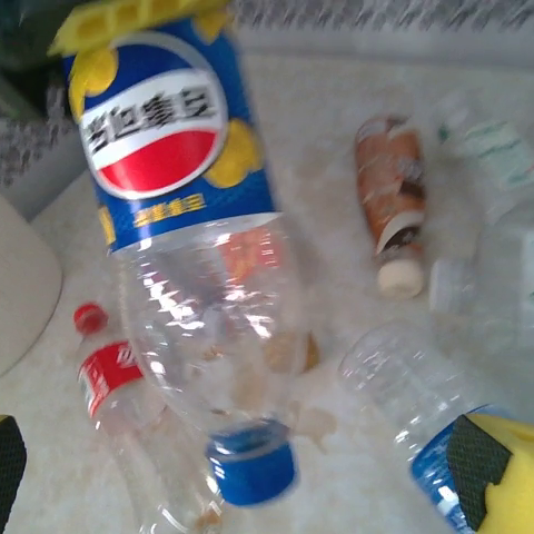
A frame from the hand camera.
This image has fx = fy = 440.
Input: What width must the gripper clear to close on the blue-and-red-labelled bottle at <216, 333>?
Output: Roughly 2.3 inches.
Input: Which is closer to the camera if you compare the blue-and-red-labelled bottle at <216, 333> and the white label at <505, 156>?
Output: The blue-and-red-labelled bottle is nearer the lens.
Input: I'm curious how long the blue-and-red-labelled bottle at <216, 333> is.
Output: 6.1 inches, roughly.
